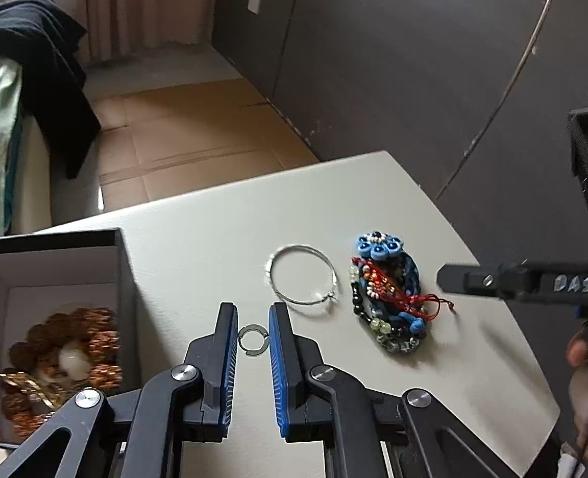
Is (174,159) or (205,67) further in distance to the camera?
(205,67)

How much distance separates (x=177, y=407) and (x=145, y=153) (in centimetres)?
96.7

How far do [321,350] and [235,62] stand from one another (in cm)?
145.7

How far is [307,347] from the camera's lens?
0.092m

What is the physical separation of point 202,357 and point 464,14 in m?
0.723

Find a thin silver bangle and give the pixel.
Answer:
[301, 282]

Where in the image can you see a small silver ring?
(252, 339)

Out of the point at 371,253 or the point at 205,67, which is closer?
the point at 371,253

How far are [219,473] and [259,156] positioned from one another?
3.058 ft

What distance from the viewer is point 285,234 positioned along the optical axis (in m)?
0.249

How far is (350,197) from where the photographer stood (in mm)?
291

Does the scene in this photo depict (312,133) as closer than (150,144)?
No

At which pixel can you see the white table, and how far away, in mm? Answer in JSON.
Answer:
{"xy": [198, 244], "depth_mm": 224}

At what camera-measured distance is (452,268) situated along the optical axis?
0.593ft

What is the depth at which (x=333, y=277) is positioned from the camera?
0.237 metres

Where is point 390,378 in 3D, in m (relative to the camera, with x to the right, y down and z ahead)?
(0.071, 0.098, 0.200)

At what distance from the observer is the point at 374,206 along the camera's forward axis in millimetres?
293

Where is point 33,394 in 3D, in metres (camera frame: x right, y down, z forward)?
(-0.134, 0.086, 0.109)

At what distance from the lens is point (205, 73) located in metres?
1.238

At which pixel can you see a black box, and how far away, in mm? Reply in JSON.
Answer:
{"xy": [43, 326], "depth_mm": 135}

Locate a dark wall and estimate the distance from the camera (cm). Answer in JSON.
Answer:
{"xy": [401, 29], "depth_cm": 59.2}

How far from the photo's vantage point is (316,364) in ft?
0.266
